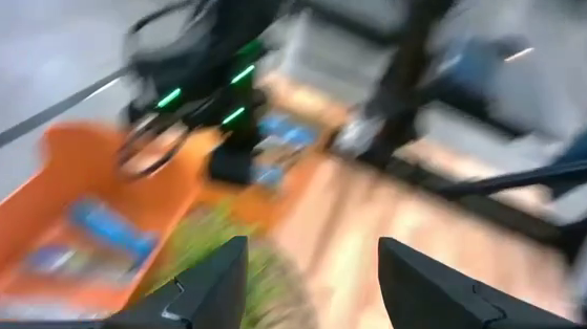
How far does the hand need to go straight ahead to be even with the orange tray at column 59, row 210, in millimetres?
284 millimetres
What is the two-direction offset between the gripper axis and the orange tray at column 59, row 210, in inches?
11.2 inches to the left, 4.2 inches down
